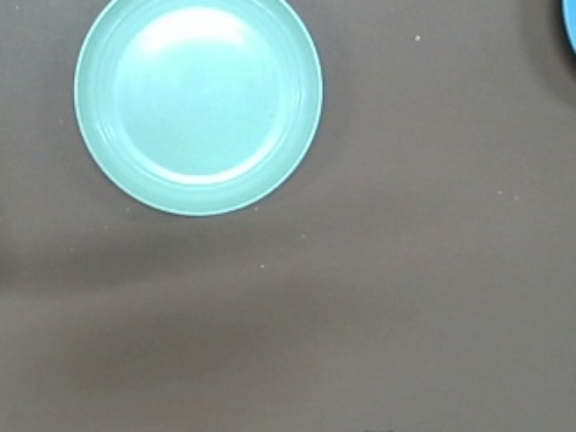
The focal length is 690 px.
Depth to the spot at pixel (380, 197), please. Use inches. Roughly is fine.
24in.

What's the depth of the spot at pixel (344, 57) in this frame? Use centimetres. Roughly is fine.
58cm.

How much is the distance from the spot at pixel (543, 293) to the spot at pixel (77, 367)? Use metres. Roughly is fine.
0.42m.

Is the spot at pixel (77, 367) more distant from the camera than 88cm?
No.

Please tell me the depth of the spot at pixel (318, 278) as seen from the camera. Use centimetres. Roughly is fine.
61cm.

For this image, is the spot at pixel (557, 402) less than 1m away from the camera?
Yes.

